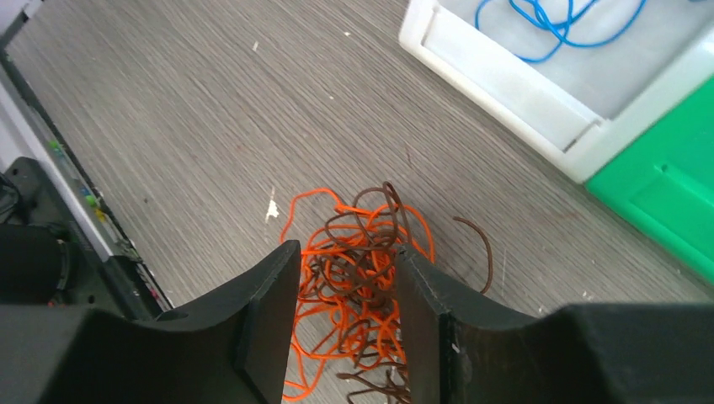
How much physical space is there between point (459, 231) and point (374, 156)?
0.07 meters

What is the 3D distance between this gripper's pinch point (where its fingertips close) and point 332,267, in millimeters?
64

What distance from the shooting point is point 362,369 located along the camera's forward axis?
8.17 inches

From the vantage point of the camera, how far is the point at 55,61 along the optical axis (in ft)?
1.06

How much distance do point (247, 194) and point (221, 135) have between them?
0.05 meters

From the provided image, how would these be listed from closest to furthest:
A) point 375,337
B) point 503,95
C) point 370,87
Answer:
point 503,95 → point 375,337 → point 370,87

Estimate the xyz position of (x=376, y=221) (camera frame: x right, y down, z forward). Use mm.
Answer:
(14, 9, 215)

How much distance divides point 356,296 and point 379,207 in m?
0.05

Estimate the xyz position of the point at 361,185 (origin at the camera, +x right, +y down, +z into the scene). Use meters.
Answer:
(0.006, -0.013, 0.225)

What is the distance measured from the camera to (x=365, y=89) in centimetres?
23.3

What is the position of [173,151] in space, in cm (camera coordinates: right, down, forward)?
(-13.3, -4.1, 27.1)

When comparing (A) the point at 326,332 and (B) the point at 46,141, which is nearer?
(A) the point at 326,332

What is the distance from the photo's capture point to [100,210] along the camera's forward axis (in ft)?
0.94

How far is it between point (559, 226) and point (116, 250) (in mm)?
303

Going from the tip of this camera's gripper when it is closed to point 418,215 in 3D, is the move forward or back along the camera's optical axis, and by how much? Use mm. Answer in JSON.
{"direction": "forward", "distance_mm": 60}

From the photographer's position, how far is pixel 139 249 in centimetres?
26.7

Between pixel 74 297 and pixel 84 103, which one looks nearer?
pixel 74 297

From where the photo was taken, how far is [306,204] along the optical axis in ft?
0.77

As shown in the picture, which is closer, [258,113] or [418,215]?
[418,215]

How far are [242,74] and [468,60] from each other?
0.16 m

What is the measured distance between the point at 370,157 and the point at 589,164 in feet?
0.38

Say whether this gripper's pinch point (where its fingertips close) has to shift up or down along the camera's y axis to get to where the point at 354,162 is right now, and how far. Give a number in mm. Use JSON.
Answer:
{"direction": "up", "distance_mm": 45}

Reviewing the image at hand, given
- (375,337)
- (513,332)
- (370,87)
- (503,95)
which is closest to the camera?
(513,332)

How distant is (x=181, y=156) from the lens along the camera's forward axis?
268 mm

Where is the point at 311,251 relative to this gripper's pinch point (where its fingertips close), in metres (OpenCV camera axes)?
(-0.021, 0.008, 0.067)

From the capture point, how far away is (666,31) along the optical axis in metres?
0.19

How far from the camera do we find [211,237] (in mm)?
250
